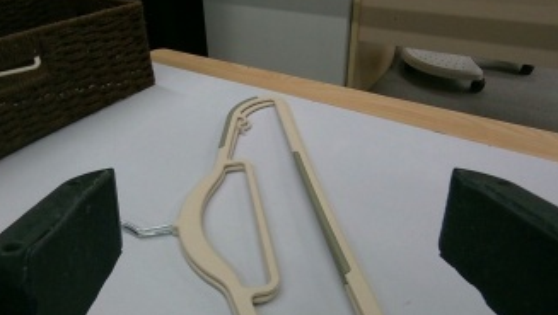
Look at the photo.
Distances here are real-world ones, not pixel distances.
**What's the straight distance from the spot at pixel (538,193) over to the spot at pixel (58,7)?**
69 cm

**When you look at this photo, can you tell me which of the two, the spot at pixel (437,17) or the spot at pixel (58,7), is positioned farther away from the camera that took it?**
the spot at pixel (437,17)

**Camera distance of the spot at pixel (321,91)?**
55 cm

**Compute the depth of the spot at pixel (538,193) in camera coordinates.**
33 cm

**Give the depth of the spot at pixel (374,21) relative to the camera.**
146 cm

